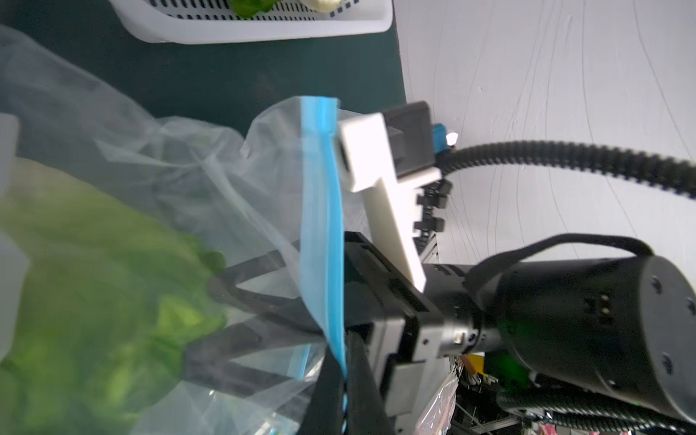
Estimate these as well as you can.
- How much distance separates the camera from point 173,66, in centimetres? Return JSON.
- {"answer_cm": 24.1}
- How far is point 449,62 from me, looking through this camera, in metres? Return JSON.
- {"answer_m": 0.585}
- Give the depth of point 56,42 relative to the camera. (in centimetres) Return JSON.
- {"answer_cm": 18.5}
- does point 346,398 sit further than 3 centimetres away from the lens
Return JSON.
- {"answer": true}
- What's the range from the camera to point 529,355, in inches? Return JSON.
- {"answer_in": 5.3}
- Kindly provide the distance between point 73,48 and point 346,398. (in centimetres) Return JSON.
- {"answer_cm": 29.8}
